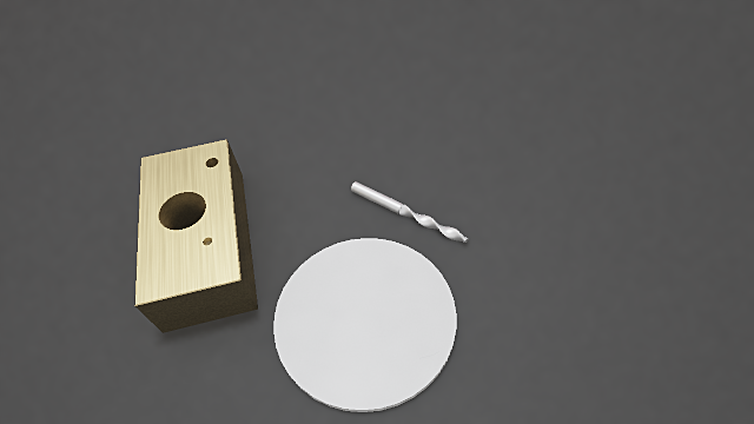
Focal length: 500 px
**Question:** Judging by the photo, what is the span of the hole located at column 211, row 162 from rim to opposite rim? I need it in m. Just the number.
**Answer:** 0.007

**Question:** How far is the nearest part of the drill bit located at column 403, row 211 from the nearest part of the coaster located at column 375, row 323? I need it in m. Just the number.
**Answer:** 0.018

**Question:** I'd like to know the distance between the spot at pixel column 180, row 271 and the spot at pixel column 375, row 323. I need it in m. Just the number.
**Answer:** 0.100

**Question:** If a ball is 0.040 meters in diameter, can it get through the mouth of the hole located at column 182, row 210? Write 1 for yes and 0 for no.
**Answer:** 0

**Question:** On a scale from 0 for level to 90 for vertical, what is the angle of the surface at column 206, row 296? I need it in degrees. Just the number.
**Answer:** 90

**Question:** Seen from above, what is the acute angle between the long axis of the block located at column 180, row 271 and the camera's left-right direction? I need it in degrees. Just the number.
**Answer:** 76

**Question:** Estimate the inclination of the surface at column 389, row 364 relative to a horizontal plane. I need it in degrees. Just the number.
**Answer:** 0

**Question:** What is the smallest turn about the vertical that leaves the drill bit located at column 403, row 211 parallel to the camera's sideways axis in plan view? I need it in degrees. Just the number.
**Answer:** 33

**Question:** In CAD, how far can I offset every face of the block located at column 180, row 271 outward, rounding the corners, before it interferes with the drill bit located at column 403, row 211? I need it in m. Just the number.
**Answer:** 0.065

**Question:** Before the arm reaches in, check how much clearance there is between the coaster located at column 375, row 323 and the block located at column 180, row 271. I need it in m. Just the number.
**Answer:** 0.011

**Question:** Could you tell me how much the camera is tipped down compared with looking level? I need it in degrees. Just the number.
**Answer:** 54

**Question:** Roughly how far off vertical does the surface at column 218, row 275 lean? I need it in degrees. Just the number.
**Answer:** 90

